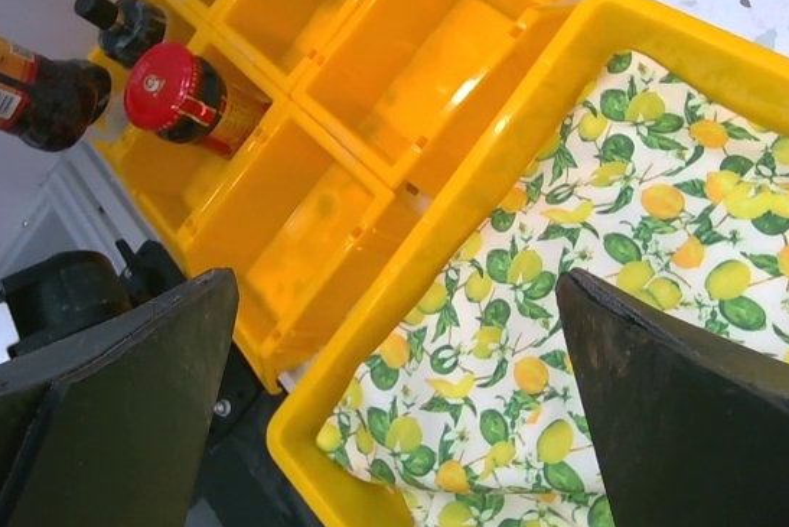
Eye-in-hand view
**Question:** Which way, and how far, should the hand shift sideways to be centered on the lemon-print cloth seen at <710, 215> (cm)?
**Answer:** right by 18.1 centimeters

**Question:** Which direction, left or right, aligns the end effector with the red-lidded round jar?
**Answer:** left

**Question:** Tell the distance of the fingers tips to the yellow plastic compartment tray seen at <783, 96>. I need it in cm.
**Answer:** around 27.4 centimeters

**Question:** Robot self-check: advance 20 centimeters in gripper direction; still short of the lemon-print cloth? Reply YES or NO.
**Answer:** NO

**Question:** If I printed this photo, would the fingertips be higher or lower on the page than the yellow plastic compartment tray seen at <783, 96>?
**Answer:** lower

